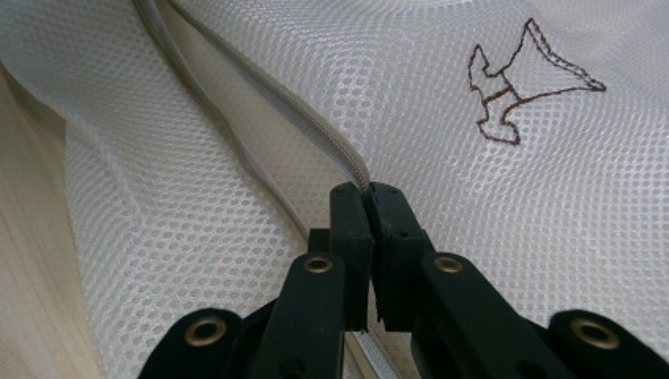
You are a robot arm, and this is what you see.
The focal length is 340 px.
Q1. Please estimate how far point (272, 32) lies from point (287, 303). Report lengths in cm. Return JSON.
A1. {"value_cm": 13.7}

Q2. Measured from the camera, is point (111, 217) farther than point (95, 33)? Return JSON.
A2. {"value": false}

Q3. depth of point (431, 217)
Report lengths in cm. Return JSON.
A3. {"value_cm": 13.9}

Q4. Can you tell how far point (272, 32) is from the camera? Report lengths in cm. Return JSON.
A4. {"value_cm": 15.9}

Q5. Give the 3D distance separating point (431, 217) and point (657, 218). Report lengths in cm. Return JSON.
A5. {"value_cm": 9.3}

Q6. I'd like the distance from the camera to point (287, 303). Report lengths in cm. Return JSON.
A6. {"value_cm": 6.2}

Q7. Give me the range from the camera to point (92, 188). Report lengths in cm. Return JSON.
A7. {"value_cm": 11.9}

